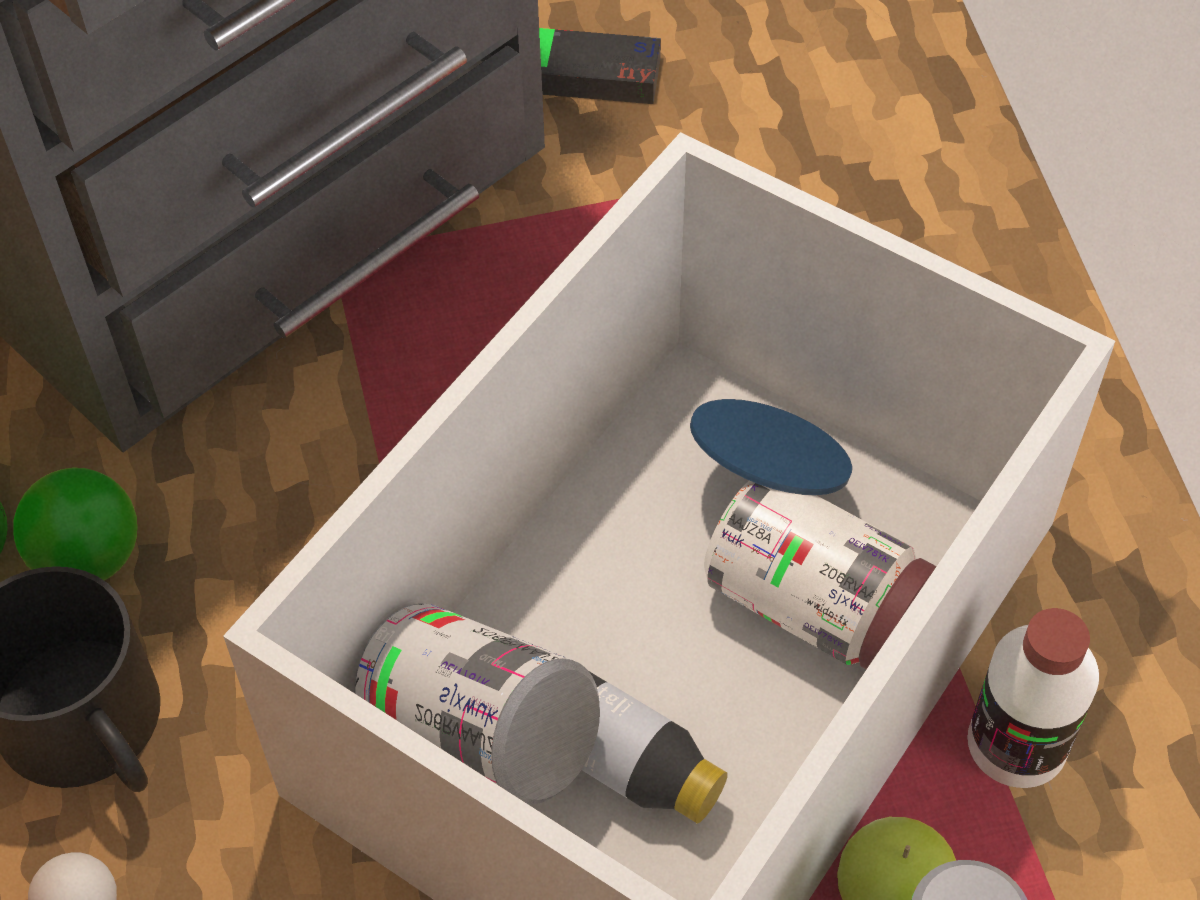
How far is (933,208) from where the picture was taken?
4.032 ft

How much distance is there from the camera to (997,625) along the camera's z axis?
105.1 cm

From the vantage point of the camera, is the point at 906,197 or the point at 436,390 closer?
the point at 436,390

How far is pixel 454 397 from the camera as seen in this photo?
0.932 metres

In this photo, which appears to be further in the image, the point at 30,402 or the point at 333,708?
the point at 30,402

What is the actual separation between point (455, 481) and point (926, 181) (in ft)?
1.446

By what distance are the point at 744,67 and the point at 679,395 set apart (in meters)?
0.289

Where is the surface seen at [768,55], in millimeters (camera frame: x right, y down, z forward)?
(117, -274, 1312)

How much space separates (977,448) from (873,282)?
0.396 feet

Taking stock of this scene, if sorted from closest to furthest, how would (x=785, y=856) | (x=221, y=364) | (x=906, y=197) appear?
(x=785, y=856), (x=221, y=364), (x=906, y=197)

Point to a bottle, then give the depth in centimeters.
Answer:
(651, 757), 95.4 centimeters

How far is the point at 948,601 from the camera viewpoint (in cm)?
88.3

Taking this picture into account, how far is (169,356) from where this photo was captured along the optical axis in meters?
1.082

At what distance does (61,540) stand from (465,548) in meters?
0.218

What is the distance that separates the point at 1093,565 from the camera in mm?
1072

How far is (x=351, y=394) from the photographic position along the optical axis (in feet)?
3.762

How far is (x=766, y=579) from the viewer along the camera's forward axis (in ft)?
3.283

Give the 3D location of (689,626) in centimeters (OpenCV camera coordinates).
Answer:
(5.0, 9.8, 104.8)
